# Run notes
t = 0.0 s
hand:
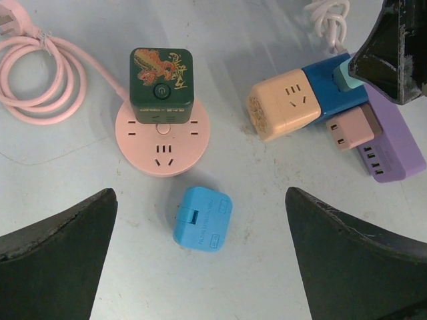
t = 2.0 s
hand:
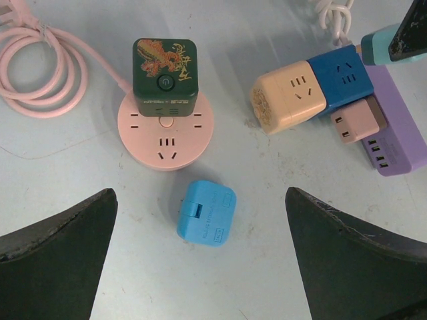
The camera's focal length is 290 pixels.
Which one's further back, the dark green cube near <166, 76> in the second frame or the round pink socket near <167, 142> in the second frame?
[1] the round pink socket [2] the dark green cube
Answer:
1
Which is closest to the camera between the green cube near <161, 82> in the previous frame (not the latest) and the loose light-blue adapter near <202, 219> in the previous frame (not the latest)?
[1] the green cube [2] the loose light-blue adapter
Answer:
1
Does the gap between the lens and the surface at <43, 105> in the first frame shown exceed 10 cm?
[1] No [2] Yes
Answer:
2
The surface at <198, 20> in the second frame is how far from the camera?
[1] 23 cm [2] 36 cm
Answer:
2
